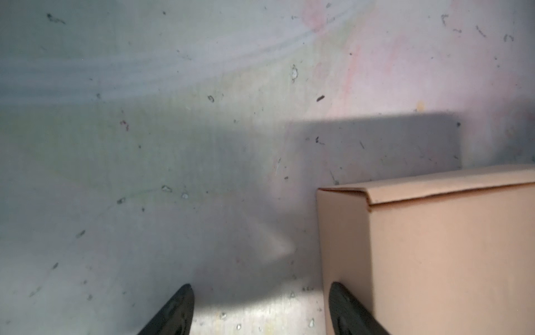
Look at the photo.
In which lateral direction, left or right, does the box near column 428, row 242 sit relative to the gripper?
Right
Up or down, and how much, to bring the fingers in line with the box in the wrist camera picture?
Up: 3.4 centimetres
